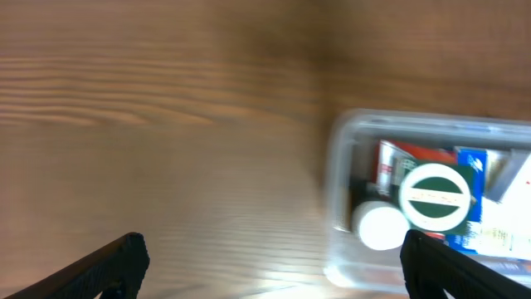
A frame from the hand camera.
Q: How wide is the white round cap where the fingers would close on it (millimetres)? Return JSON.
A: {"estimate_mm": 34}
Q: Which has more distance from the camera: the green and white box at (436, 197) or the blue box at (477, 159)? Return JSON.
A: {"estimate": "blue box"}
